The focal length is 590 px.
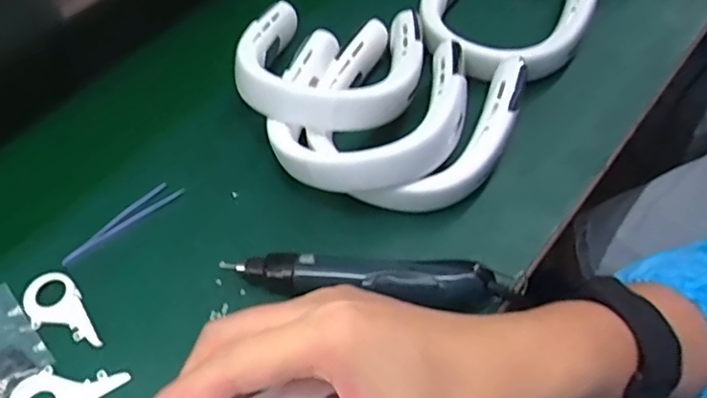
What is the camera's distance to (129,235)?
0.562 metres

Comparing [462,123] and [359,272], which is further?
[462,123]

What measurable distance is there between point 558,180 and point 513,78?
0.109m

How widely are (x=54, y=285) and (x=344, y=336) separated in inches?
16.15

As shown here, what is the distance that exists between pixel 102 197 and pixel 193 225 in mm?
100

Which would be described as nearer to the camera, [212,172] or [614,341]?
[614,341]

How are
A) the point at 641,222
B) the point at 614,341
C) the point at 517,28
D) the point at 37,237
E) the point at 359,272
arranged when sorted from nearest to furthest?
the point at 614,341, the point at 359,272, the point at 37,237, the point at 517,28, the point at 641,222

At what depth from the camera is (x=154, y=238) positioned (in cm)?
56.5

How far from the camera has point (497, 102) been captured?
58.7cm

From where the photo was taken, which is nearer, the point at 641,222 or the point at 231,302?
the point at 231,302

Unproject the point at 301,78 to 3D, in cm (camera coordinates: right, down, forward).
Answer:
(-5.6, -12.8, 62.1)

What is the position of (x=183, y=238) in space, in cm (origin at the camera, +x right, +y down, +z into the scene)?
(-16.6, 3.8, 56.8)

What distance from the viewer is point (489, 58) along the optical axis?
64.4 cm

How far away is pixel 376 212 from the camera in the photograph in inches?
22.67

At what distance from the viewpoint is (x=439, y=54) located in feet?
2.033

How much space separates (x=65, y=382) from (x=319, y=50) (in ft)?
1.324

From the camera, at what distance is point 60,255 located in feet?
1.791

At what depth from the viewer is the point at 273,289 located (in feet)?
1.708

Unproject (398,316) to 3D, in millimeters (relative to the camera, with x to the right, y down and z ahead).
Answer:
(17, 46, 234)

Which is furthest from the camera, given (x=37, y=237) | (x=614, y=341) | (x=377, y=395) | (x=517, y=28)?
(x=517, y=28)

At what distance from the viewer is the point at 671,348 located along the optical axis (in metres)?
0.270

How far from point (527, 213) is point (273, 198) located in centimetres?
24.6

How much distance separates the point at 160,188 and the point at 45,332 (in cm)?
16.9
